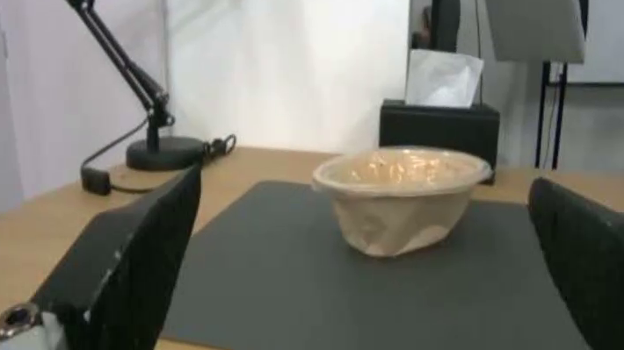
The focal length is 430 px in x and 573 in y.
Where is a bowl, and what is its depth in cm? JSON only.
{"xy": [398, 195], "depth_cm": 40.6}
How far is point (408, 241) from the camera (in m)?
0.455
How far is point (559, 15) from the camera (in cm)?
169.4
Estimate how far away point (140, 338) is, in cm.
9.4
